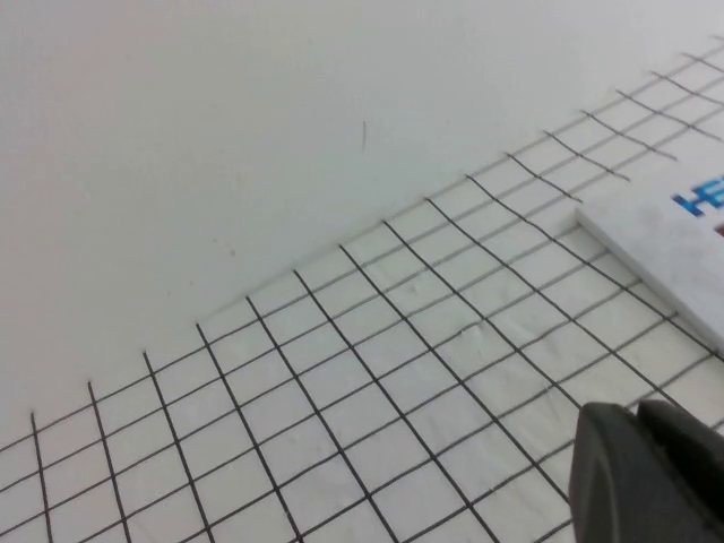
Please report the distance between the lens and the point at (503, 514).
[a] 45.2 inches
[b] 15.6 inches
[c] 26.6 inches
[b] 15.6 inches
How far back from the lens is the point at (343, 35)?
[a] 20.7 inches
[b] 12.8 inches
[a] 20.7 inches
Can you tell me whether the point at (298, 483) or the point at (510, 170) is closer to the camera?
[a] the point at (510, 170)
[b] the point at (298, 483)
[b] the point at (298, 483)
i need the depth for the point at (455, 238)
[a] 41.5 inches
[b] 73.1 inches
[c] 23.6 inches
[c] 23.6 inches
The point at (503, 514) is how far from the point at (510, 170)?
[a] 30.2 inches
[b] 6.5 inches
[c] 65.3 inches
[d] 14.0 inches
[d] 14.0 inches
